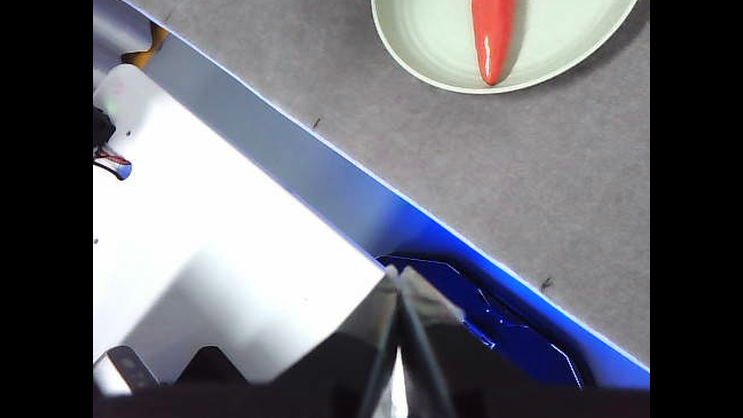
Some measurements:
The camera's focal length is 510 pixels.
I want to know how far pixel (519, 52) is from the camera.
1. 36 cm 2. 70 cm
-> 1
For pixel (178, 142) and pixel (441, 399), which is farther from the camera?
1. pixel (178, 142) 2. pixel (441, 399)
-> 1
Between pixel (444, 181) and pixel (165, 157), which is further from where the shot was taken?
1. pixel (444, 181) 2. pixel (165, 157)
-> 2
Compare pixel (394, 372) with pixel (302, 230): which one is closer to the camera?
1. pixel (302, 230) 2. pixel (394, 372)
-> 2
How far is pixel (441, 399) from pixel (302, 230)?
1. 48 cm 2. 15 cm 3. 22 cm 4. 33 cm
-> 4
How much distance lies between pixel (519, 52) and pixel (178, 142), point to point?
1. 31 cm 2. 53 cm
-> 1
